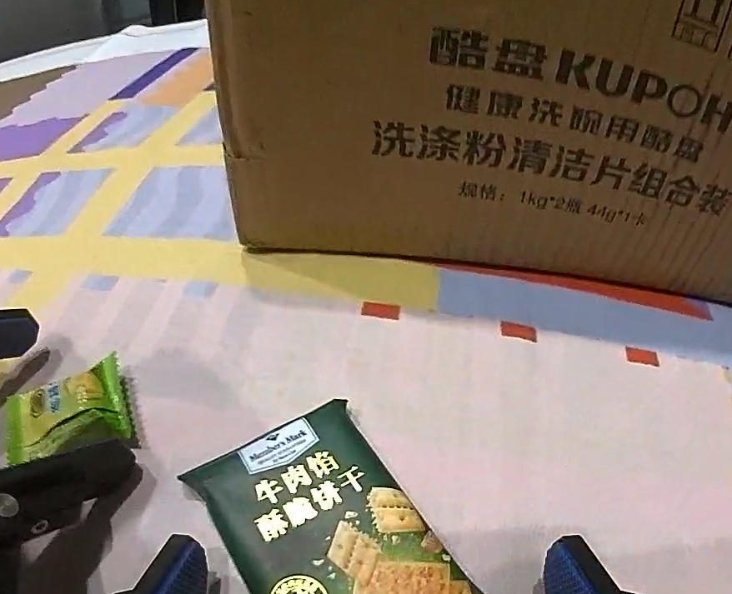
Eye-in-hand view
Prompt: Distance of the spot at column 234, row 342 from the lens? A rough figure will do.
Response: approximately 17 centimeters

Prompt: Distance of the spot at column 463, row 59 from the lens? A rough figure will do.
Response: approximately 14 centimeters

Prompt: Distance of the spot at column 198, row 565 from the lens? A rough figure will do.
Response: approximately 10 centimeters

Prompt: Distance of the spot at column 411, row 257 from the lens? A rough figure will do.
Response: approximately 21 centimeters

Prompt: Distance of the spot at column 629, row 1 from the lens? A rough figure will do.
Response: approximately 12 centimeters

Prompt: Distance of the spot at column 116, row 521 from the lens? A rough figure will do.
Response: approximately 12 centimeters

